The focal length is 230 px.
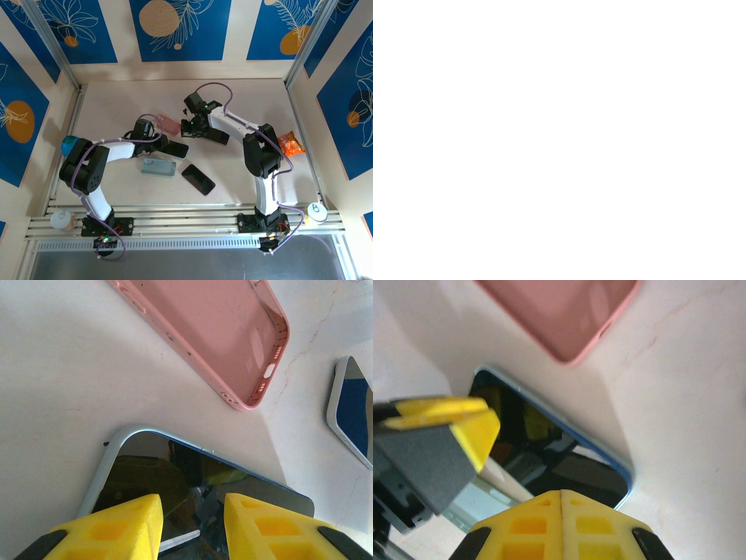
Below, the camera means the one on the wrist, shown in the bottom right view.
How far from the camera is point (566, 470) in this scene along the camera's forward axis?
0.181m

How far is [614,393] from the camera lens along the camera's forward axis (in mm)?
152

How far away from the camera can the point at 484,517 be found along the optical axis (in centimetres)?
24.0

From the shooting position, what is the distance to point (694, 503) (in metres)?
0.146

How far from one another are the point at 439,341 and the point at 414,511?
15.0 centimetres

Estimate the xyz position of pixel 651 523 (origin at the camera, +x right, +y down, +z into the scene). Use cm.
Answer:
(6.6, 7.4, 16.2)

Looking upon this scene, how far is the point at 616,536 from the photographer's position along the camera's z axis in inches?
2.37

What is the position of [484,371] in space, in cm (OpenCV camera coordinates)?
(-6.1, -4.0, 19.0)

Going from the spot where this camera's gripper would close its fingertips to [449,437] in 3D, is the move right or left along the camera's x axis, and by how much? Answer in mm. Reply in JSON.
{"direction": "left", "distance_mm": 62}

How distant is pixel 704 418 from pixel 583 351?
0.082 metres

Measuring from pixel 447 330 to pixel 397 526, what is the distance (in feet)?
0.522

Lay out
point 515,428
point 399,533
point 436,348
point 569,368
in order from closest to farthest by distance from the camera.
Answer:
1. point 569,368
2. point 515,428
3. point 436,348
4. point 399,533

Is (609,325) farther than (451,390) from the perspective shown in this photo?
No

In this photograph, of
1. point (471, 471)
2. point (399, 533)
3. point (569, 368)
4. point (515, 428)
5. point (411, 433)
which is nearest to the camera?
point (411, 433)

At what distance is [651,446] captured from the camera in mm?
149

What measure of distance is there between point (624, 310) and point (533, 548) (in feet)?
0.439

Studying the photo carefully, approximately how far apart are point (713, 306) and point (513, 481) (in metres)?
0.193

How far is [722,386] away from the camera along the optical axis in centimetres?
12.5

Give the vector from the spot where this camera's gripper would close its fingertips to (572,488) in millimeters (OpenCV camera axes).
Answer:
(10, 21, 88)

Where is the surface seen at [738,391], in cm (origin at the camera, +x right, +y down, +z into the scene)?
(9.7, -1.5, 12.2)

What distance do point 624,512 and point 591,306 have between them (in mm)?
145

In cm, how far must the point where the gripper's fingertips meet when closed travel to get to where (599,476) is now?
8.0

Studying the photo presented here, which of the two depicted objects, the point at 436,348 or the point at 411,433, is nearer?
the point at 411,433

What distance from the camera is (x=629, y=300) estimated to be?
0.132 m

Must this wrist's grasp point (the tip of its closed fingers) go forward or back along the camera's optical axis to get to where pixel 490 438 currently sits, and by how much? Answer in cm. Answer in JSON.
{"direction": "forward", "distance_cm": 5.9}

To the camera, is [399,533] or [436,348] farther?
[399,533]

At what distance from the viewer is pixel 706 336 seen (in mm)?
123
